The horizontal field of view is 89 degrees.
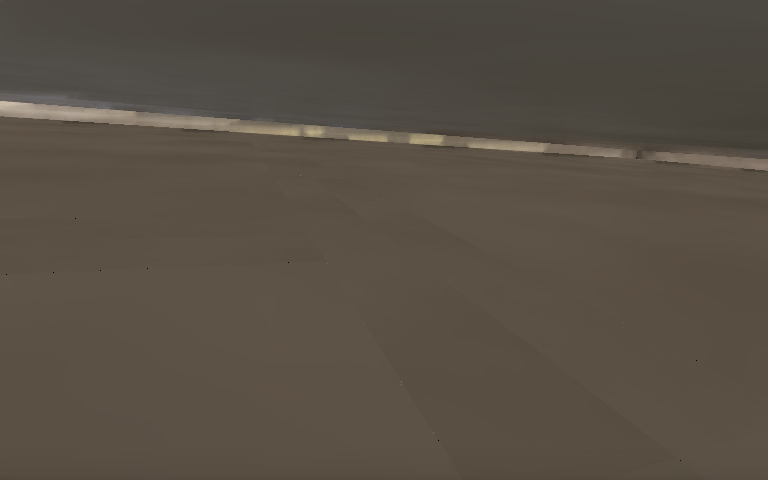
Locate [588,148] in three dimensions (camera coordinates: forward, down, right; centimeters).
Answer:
(444.9, -104.6, 233.7)

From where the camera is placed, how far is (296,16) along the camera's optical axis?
8.3 centimetres

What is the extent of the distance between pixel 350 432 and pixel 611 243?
313 millimetres

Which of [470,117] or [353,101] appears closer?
[353,101]

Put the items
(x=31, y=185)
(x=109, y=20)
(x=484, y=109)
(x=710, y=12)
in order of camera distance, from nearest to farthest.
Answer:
(x=710, y=12) < (x=109, y=20) < (x=484, y=109) < (x=31, y=185)

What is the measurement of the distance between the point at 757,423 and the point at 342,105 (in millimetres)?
351

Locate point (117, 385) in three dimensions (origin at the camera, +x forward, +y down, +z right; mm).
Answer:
(115, 43, -79)

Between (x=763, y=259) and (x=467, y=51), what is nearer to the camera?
(x=467, y=51)

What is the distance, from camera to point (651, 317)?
0.19m

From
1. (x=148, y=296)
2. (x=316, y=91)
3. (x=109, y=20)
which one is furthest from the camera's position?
(x=316, y=91)

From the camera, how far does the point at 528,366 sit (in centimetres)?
14.1

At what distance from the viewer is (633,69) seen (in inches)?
4.40

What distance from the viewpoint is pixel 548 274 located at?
0.796 feet

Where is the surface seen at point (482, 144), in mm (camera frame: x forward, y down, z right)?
(3974, -975, 1006)

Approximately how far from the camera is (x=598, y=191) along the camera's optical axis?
2.429 feet

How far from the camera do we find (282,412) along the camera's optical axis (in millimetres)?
109

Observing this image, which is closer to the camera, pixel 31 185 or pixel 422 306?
pixel 422 306

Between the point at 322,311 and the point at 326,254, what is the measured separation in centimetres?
8.2

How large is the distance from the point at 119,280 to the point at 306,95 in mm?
176

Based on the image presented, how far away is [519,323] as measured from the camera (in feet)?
0.57

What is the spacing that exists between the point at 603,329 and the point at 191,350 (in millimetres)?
169

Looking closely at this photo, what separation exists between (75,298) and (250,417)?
0.12m

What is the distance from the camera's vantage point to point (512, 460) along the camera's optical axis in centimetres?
9.8
